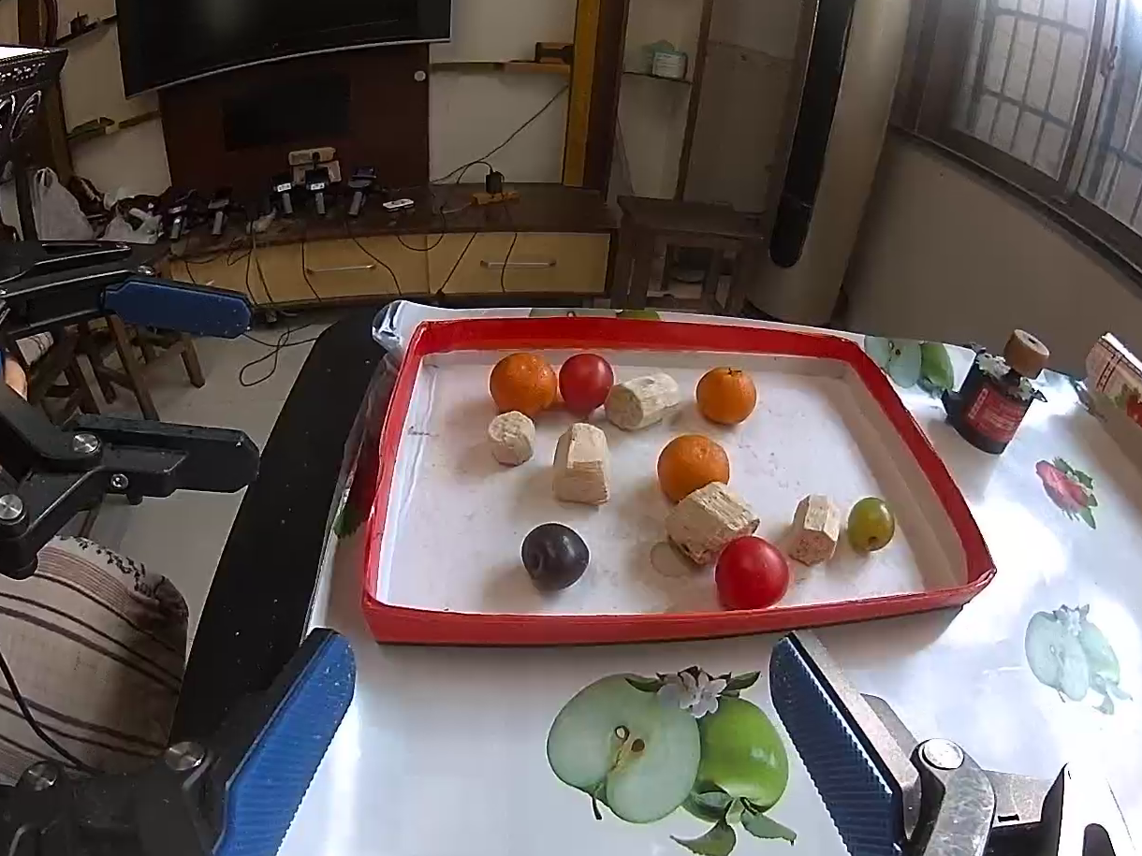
Seen from the camera, the cork lid @ column 1026, row 352 lies at a depth of 29.6 centimeters.
The distance between the lens and the dark plum @ column 552, row 555 is 23.1 centimeters.
In camera coordinates, the TV cabinet @ column 394, row 261 has a depth of 168.1 centimeters.
The real width of the dark plum @ column 552, row 555 is roughly 2.6 centimeters.
The range from the camera to the red-rimmed white tray @ column 666, row 625 is 20.9 centimeters.
Relative to the camera, the green fruit @ column 869, row 524 sits at a depth of 25.7 centimeters.
